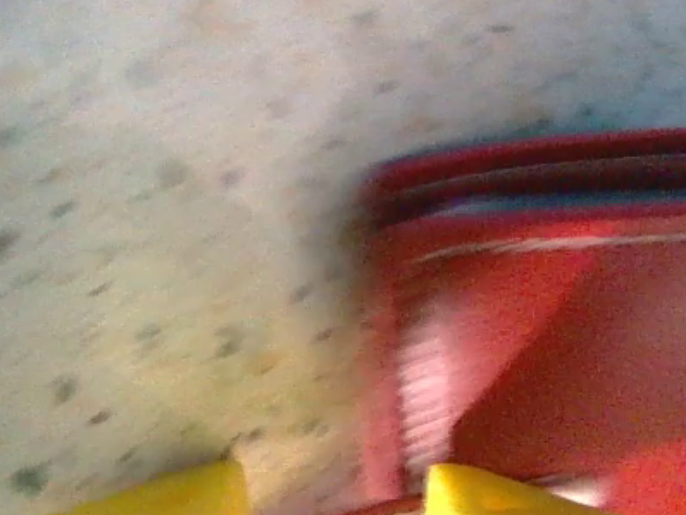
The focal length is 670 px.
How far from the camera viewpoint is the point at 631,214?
0.09 meters

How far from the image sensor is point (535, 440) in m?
0.10

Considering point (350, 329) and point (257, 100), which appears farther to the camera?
point (350, 329)

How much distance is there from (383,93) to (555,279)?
32 mm

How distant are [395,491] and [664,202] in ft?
0.18

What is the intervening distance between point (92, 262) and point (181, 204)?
0.01 m

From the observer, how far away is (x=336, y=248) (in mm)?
86

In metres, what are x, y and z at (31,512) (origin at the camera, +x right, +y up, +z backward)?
(-0.036, -0.029, -0.076)

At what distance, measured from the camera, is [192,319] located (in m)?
0.08

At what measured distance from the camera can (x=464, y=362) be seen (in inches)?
3.53

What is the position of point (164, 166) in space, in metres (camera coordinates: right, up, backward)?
(-0.019, 0.009, -0.069)

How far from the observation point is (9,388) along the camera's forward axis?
0.226 ft

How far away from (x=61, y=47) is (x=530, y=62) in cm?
6.1

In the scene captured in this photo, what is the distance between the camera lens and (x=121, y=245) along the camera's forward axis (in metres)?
0.07

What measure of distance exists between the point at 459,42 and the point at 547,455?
6.0 centimetres

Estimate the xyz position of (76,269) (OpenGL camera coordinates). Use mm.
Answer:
(-27, -1, -68)

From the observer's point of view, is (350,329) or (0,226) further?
(350,329)

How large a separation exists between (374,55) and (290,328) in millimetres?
35

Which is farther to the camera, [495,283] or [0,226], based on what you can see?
[495,283]

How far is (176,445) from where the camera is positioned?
0.275 ft

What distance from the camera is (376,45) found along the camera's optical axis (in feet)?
0.25
